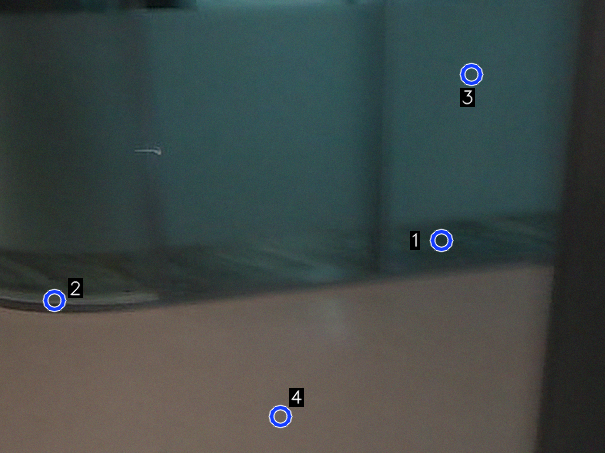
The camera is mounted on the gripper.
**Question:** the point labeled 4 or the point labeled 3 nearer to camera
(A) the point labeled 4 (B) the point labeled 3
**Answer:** (A)

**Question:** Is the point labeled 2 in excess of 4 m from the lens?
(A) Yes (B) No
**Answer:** (B)

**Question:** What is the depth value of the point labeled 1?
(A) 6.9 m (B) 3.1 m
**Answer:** (B)

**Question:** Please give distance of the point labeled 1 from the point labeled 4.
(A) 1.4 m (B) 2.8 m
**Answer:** (A)

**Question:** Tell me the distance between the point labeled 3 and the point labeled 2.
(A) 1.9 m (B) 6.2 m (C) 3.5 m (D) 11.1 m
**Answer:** (A)

